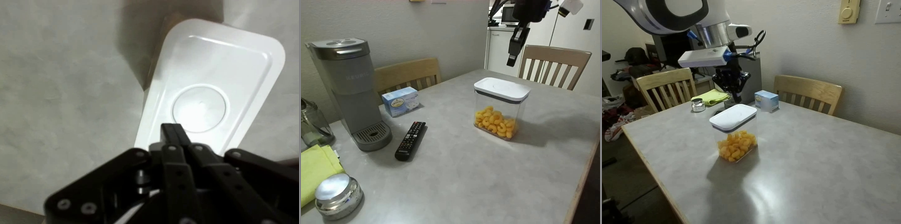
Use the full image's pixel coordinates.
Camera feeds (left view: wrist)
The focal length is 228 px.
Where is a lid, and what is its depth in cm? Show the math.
Position in the image: (213, 65)
Edge pixels: (151, 78), (261, 107)
Size in pixels = √((261 - 151)² + (107 - 78)²) = 114 px
Real size ≈ 10.7 cm
Distance from the camera = focal length × real size / size in pixels = 228 × 10.7 / 114 = 21.4 cm
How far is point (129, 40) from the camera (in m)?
0.357
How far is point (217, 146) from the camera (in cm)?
24.2
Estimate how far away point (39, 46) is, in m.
0.376
